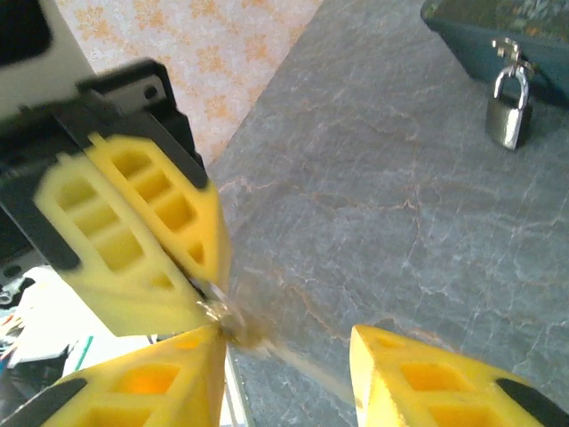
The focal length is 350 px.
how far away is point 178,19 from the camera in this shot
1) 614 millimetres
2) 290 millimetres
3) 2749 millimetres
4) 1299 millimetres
1)
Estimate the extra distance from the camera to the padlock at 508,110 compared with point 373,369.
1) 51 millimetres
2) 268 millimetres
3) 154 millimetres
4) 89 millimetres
3)
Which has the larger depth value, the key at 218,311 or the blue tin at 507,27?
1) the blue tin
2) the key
1)
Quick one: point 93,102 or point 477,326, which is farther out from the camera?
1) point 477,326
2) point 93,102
1)
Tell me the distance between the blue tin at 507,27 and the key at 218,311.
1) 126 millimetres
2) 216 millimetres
2)
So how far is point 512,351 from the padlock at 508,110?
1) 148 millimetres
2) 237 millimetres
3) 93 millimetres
1)
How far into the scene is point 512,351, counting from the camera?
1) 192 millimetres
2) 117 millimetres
1)
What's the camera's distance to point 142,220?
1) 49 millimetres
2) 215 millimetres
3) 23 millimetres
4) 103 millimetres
4)
